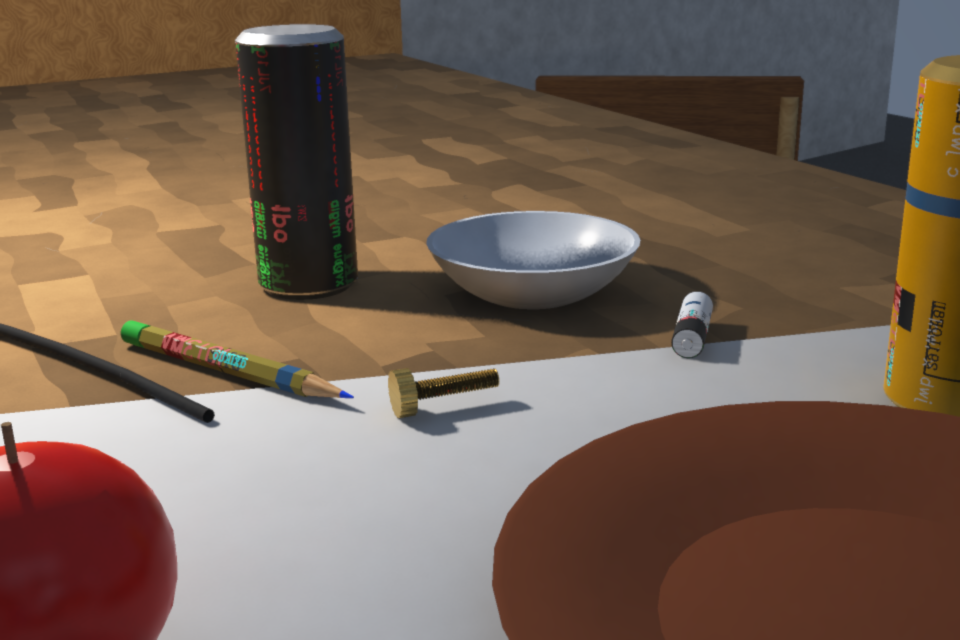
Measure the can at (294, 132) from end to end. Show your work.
True size ~ 13.6 cm
Edges: (288, 25), (305, 299)
Size in the image = sqrt((305 - 288)**2 + (299 - 25)**2) = 275 px
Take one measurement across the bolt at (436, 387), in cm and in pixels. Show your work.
True size ~ 4.5 cm
Edges: (389, 395), (498, 378)
Size in the image = sqrt((498 - 389)**2 + (395 - 378)**2) = 110 px
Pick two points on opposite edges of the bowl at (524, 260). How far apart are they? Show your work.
True size ~ 9.4 cm
Edges: (435, 260), (629, 260)
Size in the image = 629 - 435 = 194 px
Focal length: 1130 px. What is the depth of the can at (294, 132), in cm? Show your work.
Depth = focal length * true size / size in the image = 1130 * 13.6 / 275 = 55.9 cm
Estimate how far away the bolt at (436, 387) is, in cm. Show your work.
Depth = focal length * true size / size in the image = 1130 * 4.5 / 110 = 46.2 cm
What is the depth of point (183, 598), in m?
0.335
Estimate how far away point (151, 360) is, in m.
0.512
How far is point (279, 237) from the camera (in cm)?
57.1
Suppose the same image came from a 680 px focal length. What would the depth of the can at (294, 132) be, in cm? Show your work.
Depth = focal length * true size / size in the image = 680 * 13.6 / 275 = 33.6 cm
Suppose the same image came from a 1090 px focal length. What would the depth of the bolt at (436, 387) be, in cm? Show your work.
Depth = focal length * true size / size in the image = 1090 * 4.5 / 110 = 44.6 cm
